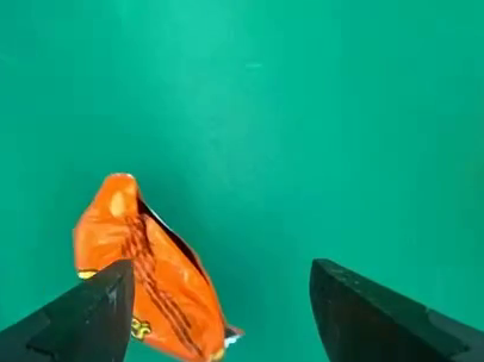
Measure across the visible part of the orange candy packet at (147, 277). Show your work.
Actual size ≈ 6.7 cm
Endpoints: (89, 206), (215, 361)
Size in the image = √((215 - 89)² + (361 - 206)²) = 200 px
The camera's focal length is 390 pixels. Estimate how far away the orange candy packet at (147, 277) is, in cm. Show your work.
Distance = focal length × actual size / size in the image = 390 × 6.7 / 200 = 13.1 cm
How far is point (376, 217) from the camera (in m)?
0.154
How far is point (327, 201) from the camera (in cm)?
15.2
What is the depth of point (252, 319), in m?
0.151
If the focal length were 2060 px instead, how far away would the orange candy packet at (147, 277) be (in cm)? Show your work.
Distance = focal length × actual size / size in the image = 2060 × 6.7 / 200 = 69.0 cm
